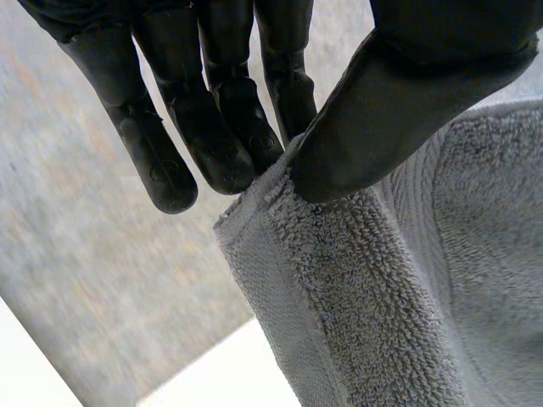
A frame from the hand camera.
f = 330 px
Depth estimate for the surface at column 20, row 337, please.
Its depth is about 54 centimetres.
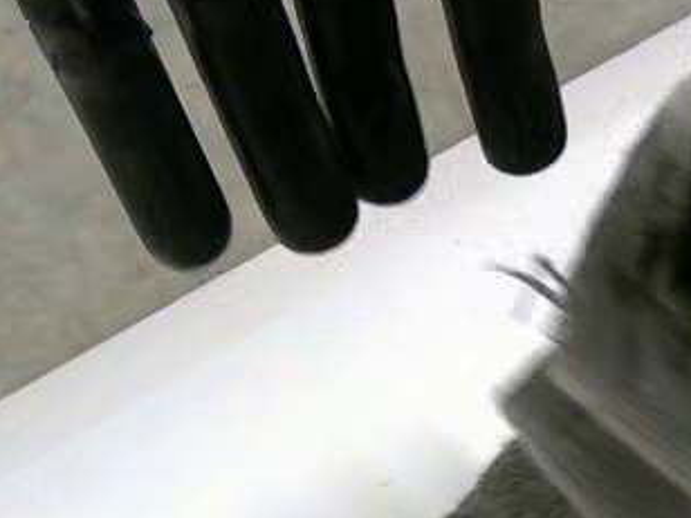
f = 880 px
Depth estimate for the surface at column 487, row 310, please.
Its depth is about 39 centimetres.
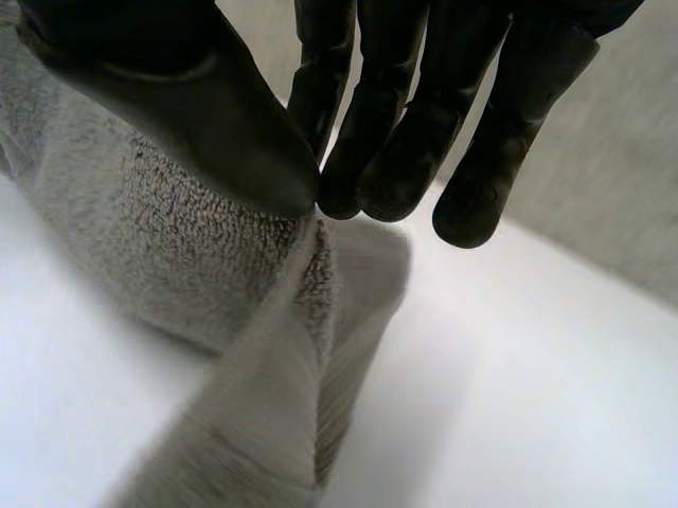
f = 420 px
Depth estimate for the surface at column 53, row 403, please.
Its depth is about 25 centimetres.
